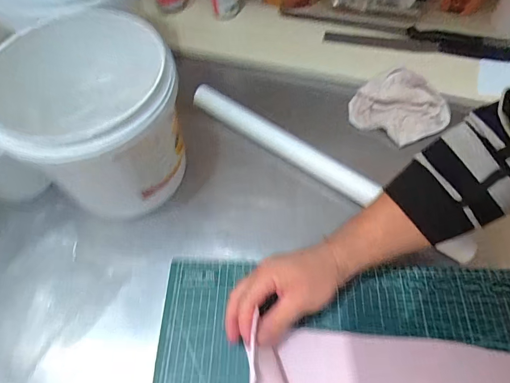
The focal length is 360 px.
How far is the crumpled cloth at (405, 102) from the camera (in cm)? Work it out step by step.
Edge pixels: (353, 126), (438, 92)
Actual size ≈ 14.9 cm
Size in pixels = sqrt((438 - 353)^2 + (126 - 92)^2) = 92 px
Depth = focal length * actual size / size in pixels = 360 * 14.9 / 92 = 58.3 cm
